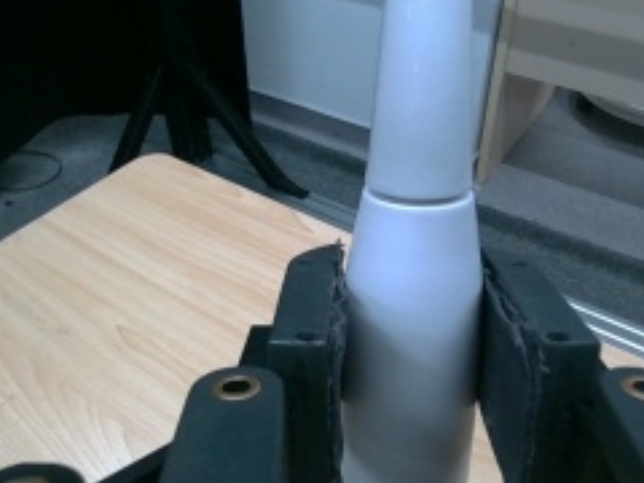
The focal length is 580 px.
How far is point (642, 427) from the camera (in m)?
0.06
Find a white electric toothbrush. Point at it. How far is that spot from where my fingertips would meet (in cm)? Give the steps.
Where the fingertips would meet: pixel (401, 302), depth ≈ 11.2 cm
White electric toothbrush: pixel (417, 258), depth ≈ 8.6 cm
Ahead = object depth - fingertip depth = 8.6 - 11.2 = -2.6 cm
Right of the fingertips ≈ 0.0 cm
Down from the fingertips ≈ -0.8 cm
Distance = sqrt(ahead^2 + right^2 + down^2) = sqrt((-2.6)^2 + 0.0^2 + (-0.8)^2) = 2.7 cm
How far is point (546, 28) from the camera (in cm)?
122.8
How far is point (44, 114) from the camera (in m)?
1.45
